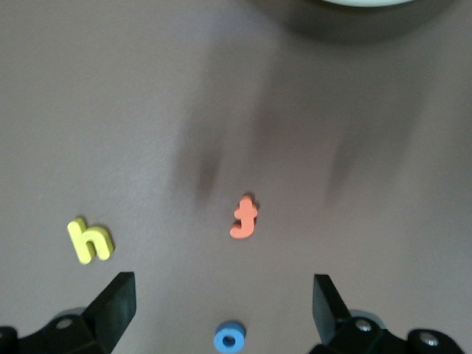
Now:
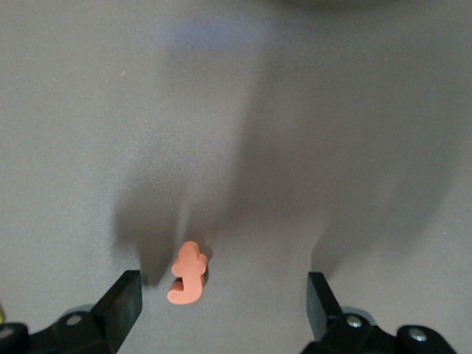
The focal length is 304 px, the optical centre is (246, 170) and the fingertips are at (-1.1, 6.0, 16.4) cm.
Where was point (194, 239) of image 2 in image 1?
[248, 194]
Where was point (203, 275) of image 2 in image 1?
[255, 218]
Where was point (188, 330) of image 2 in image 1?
[243, 257]
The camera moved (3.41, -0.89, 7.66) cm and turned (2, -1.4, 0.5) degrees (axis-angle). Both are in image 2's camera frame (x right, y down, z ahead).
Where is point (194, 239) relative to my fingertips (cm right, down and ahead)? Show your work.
In image 1: (248, 194)
Lens distortion: small
Corrected for the turn = (248, 194) rotated by (-2, 1.4, -0.5) degrees = (256, 205)
Shift in x = 256 - 194 = 62 px
Pixels from centre = 256 - 246 = 10 px
Depth = (focal length · move right - pixels from centre · move ahead) / shift = (304 · 3.41 - 10 · 7.66) / 62 = (1036.64 - 76.6) / 62 = 960.04 / 62 = 15.5 cm
Right of the camera = (x - centre x) · depth / focal length = (194 - 246) · 15.5 / 304 = -2.7 cm
Down from the camera = (y - centre y) · depth / focal length = (239 - 170) · 15.5 / 304 = 3.5 cm
From the fingertips = (right, down, depth) - fingertips = (-2.7, 3.5, 15.5) - (-1.1, 6.0, 16.4) = (-1.6, -2.5, -0.9) cm
If I closed now, would that point be between the fingertips? no
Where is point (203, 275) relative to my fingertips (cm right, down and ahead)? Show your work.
In image 1: (255, 218)
Lens distortion: small
Corrected for the turn = (255, 218) rotated by (-2, 1.4, -0.5) degrees = (263, 229)
Shift in x = 263 - 203 = 60 px
Pixels from centre = 263 - 246 = 17 px
Depth = (focal length · move right - pixels from centre · move ahead) / shift = (304 · 3.41 - 17 · 7.66) / 60 = (1036.64 - 130.22) / 60 = 906.42 / 60 = 15.1 cm
Right of the camera = (x - centre x) · depth / focal length = (203 - 246) · 15.1 / 304 = -2.1 cm
Down from the camera = (y - centre y) · depth / focal length = (275 - 170) · 15.1 / 304 = 5.2 cm
From the fingertips = (right, down, depth) - fingertips = (-2.1, 5.2, 15.1) - (-1.1, 6.0, 16.4) = (-1.0, -0.8, -1.3) cm
If I closed now, would that point be between the fingertips? yes
